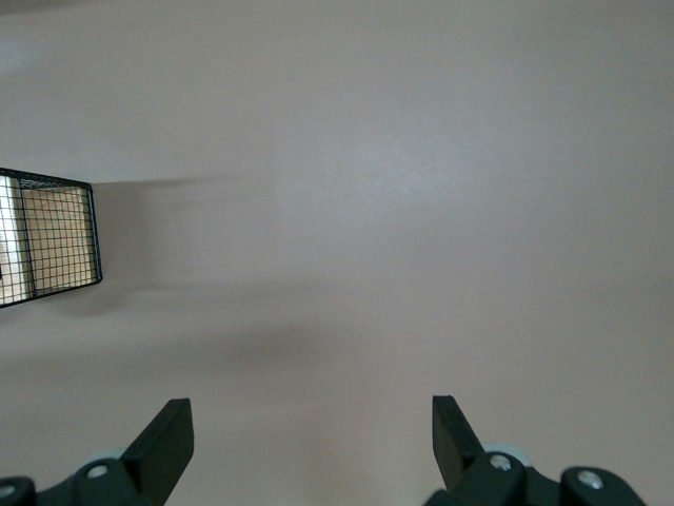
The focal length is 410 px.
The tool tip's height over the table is 0.49m.
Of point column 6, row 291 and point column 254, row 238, point column 254, row 238 is lower.
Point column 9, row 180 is 0.16m above the table.
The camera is 0.65m above the table.
